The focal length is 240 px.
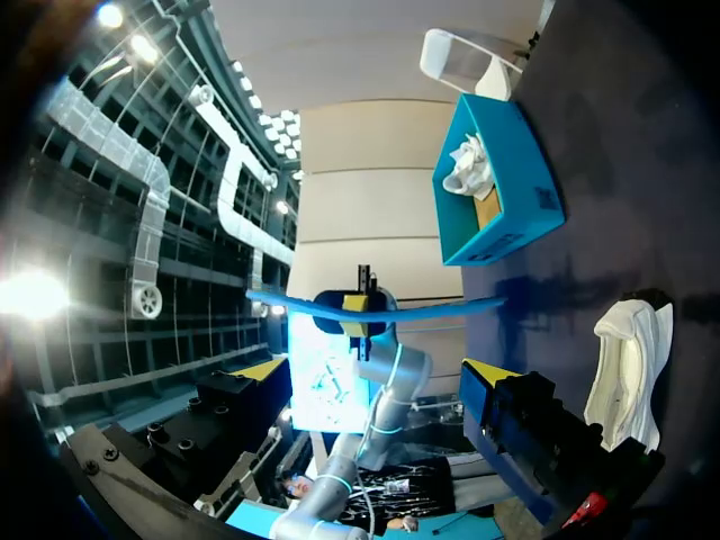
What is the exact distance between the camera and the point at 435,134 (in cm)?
214.7

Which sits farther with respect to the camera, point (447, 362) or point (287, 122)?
point (287, 122)

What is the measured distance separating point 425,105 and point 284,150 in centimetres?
422.0

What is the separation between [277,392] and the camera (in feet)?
0.29

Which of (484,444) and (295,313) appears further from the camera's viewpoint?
(295,313)

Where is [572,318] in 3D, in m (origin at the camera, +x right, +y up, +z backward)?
(0.339, -0.073, -0.302)

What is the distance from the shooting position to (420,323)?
75.94 inches

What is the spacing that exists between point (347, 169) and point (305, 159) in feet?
1.54

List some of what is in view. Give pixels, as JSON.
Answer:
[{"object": "insole", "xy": [632, 366]}]

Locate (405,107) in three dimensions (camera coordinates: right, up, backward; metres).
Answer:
(0.304, 1.758, -1.994)

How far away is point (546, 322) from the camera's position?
0.38 m

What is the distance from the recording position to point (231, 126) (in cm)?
351.5

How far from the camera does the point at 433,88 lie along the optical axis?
165.3 cm

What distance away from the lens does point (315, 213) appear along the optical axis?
7.466 ft

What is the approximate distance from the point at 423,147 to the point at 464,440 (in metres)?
3.09

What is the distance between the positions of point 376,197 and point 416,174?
0.52 meters

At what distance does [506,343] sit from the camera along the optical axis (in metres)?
0.54
